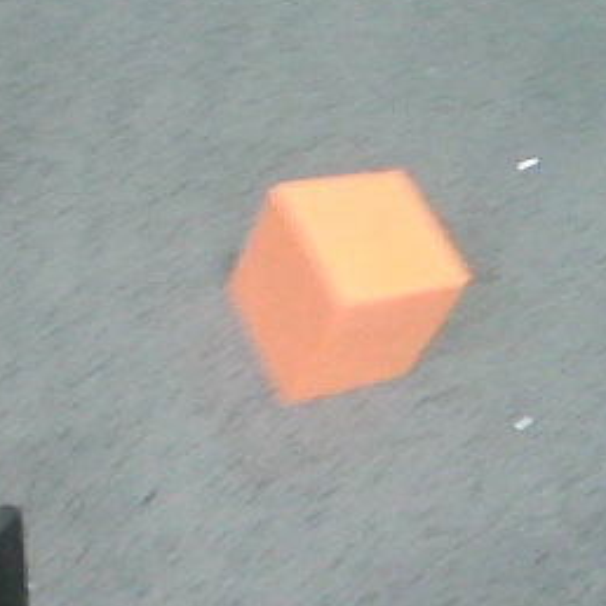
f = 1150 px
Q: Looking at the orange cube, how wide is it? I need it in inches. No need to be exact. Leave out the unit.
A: 3
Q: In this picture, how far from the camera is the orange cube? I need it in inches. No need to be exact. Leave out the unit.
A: 16
